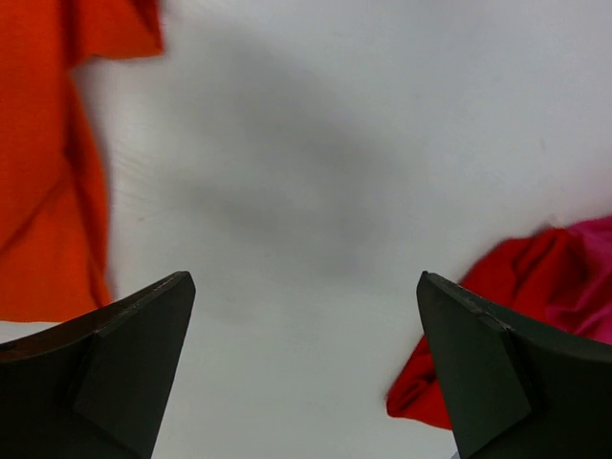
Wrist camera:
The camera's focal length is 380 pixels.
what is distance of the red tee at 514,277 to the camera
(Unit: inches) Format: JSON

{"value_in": 10.9}

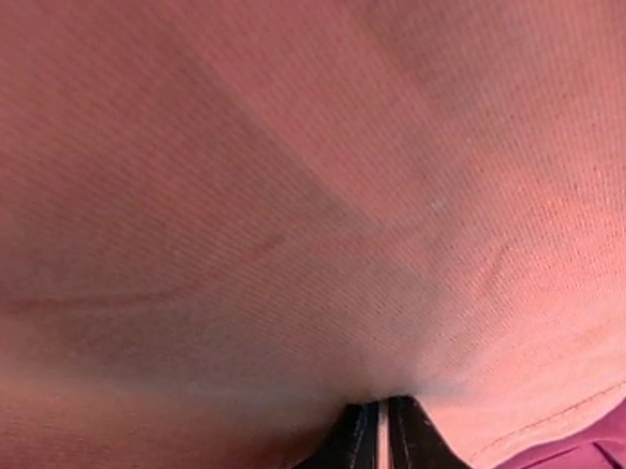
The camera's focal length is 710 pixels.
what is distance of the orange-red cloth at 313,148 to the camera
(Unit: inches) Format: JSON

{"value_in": 3.6}

